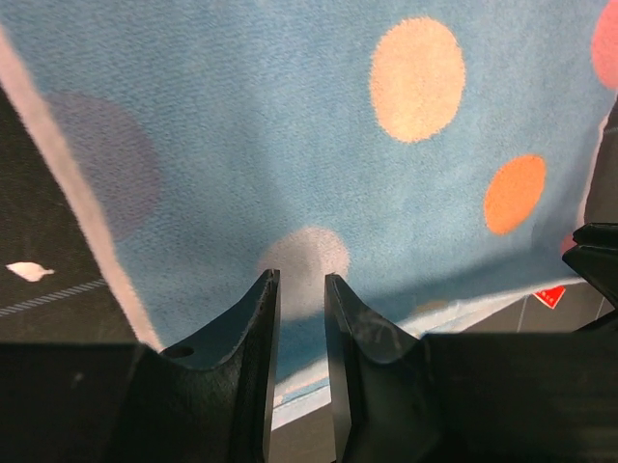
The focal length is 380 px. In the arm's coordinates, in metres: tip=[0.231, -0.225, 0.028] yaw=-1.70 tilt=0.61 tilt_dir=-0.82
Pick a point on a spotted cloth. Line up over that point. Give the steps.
Spotted cloth: pixel (290, 144)
Spot straight below the gripper: (291, 268)
Error right in the image ≈ -0.001 m
Error up in the image ≈ 0.051 m
Image right, in the arm's axes = (cos(yaw), sin(yaw)) = (cos(-1.70), sin(-1.70)) = (-0.129, -0.992)
Image up, in the arm's axes = (-sin(yaw), cos(yaw)) = (0.992, -0.129)
Move = error right * image right + error up * image up = -0.001 * (-0.129, -0.992) + 0.051 * (0.992, -0.129) = (0.051, -0.006) m
Target = tip + move = (0.231, -0.225) + (0.051, -0.006) = (0.282, -0.231) m
Distance to move = sqrt(0.051^2 + (-0.006)^2) = 0.051 m
Lined up to begin with (within 0.02 m)? 0.051 >= 0.02, so no
